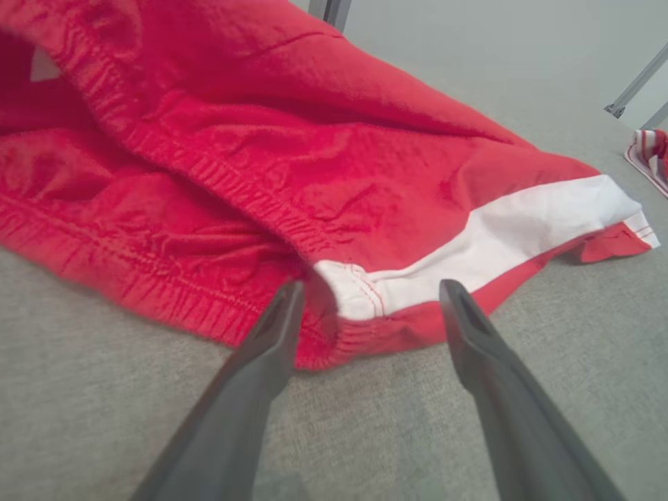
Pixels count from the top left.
Input: Tell me which of pixel [58, 463] and pixel [49, 146] sits nearer to the lens.
[1] pixel [49, 146]
[2] pixel [58, 463]
Output: [2] pixel [58, 463]
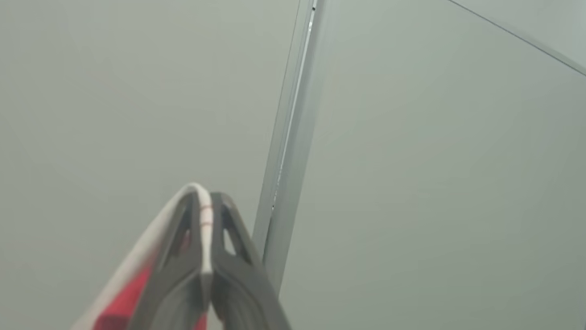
Input: Tell me which of pixel [54, 7] and pixel [501, 308] sits nearer to the lens.
[1] pixel [54, 7]
[2] pixel [501, 308]
Output: [1] pixel [54, 7]
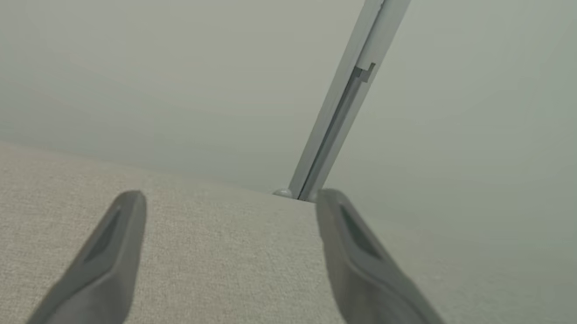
Input: Tell me which of pixel [518, 112] and pixel [196, 245] sits nearer to the lens.
[1] pixel [518, 112]
[2] pixel [196, 245]
Output: [2] pixel [196, 245]
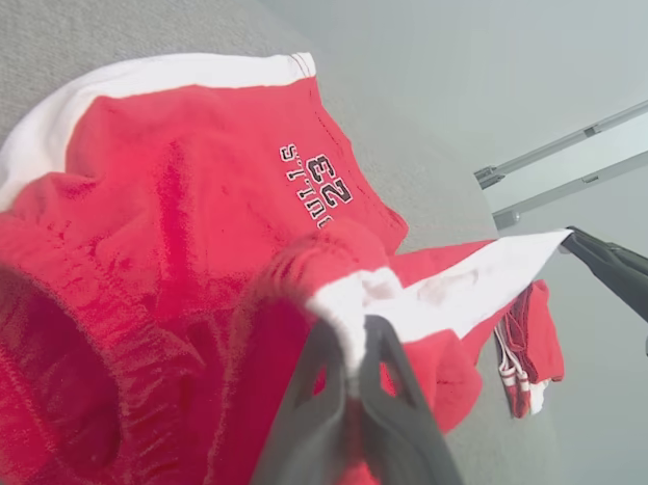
Input: Tell me which of pixel [599, 200] and pixel [428, 53] sits nearer to the lens.
[1] pixel [599, 200]
[2] pixel [428, 53]
Output: [2] pixel [428, 53]
